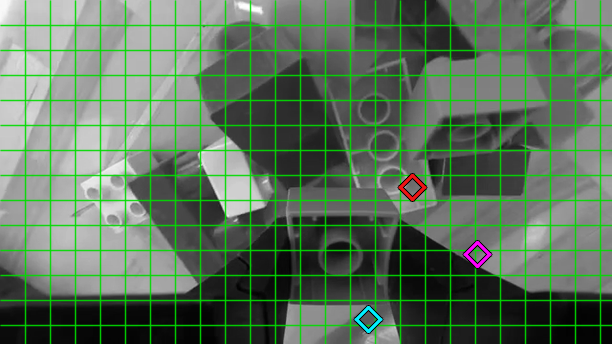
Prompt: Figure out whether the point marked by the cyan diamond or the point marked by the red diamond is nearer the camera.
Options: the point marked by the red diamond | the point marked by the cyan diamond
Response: the point marked by the red diamond

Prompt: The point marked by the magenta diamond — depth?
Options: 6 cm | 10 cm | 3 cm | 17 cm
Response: 17 cm

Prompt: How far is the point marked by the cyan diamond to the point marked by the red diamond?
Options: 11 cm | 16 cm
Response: 11 cm

